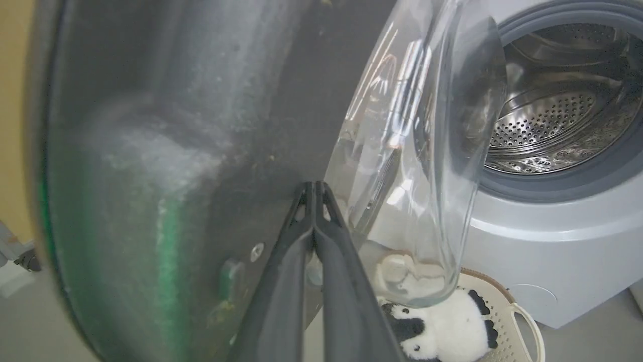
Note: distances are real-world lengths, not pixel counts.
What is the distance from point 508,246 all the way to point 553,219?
0.331 feet

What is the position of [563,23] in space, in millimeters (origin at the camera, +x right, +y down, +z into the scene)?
(349, -216, 322)

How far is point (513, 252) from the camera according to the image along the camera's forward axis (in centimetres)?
51.2

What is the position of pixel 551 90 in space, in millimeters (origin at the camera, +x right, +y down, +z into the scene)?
(635, -232, 635)

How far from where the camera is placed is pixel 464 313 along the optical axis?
481mm

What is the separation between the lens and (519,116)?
0.70 m

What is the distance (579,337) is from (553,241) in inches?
14.72

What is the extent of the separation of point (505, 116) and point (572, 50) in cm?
21.3

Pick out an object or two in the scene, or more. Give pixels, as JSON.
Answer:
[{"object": "door", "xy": [201, 100]}]

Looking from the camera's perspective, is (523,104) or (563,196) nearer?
(563,196)

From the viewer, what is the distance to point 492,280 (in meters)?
0.52

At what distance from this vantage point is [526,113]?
2.253 ft

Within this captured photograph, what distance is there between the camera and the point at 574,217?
440 mm

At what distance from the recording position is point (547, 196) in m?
0.45

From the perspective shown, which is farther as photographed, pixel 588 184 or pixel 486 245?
pixel 486 245

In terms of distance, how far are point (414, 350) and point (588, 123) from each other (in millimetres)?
746

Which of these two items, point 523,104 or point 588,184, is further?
point 523,104

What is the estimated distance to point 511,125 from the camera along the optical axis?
719mm
